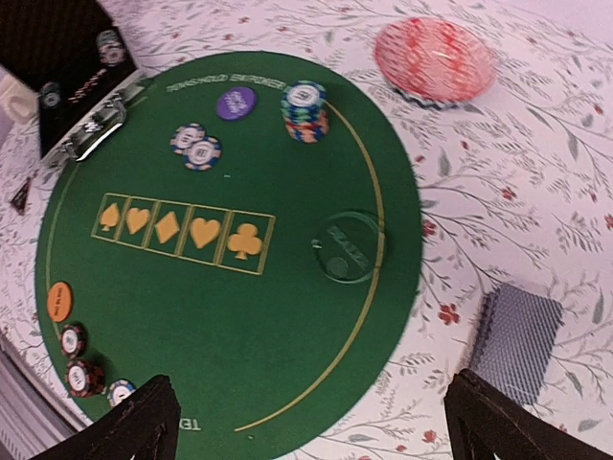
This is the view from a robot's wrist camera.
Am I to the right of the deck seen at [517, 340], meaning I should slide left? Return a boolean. False
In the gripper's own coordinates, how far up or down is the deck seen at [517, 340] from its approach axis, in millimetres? Down 77 millimetres.
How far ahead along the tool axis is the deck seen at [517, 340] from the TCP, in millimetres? Approx. 85 millimetres.
